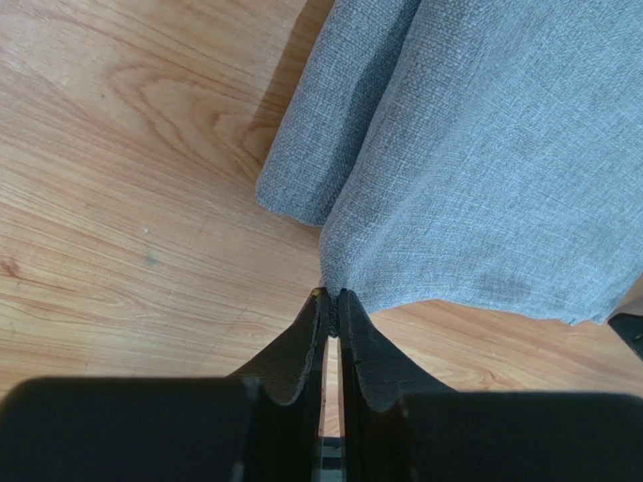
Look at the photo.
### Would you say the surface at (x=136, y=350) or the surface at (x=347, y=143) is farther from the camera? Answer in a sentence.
Between the surface at (x=347, y=143) and the surface at (x=136, y=350), the one that lies farther from the camera is the surface at (x=136, y=350).

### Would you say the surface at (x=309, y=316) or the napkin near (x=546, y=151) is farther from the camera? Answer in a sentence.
Between the napkin near (x=546, y=151) and the surface at (x=309, y=316), the one that lies farther from the camera is the napkin near (x=546, y=151).

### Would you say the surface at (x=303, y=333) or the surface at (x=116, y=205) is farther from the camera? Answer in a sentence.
Between the surface at (x=116, y=205) and the surface at (x=303, y=333), the one that lies farther from the camera is the surface at (x=116, y=205).

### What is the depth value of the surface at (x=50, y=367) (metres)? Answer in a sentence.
Seen from the camera, the surface at (x=50, y=367) lies at a depth of 0.186 meters.

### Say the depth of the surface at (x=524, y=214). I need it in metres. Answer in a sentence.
The range from the camera to the surface at (x=524, y=214) is 0.211 meters.

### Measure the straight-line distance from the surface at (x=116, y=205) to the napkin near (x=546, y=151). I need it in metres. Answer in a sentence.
The direct distance between the surface at (x=116, y=205) and the napkin near (x=546, y=151) works out to 0.176 meters.

